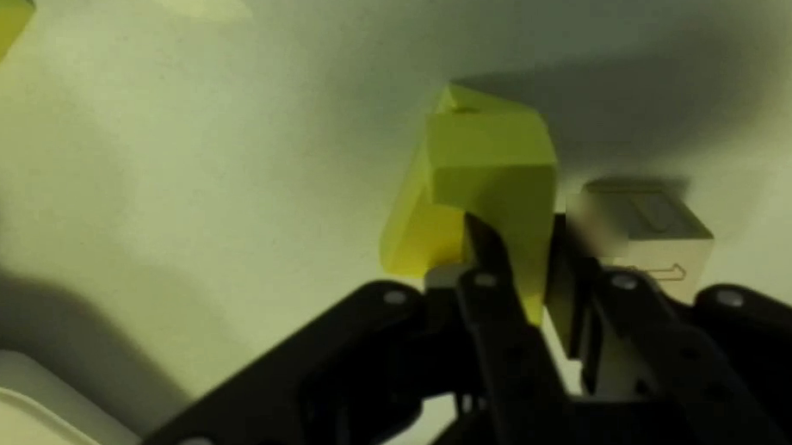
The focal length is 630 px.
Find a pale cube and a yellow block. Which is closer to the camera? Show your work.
Pale cube: pixel (668, 257), depth ≈ 18.4 cm
Yellow block: pixel (491, 168), depth ≈ 14.8 cm
Comparison: 14.8 < 18.4
Closer: yellow block
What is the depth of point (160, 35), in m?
0.163
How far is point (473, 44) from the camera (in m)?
0.173
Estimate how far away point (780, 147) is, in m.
0.203
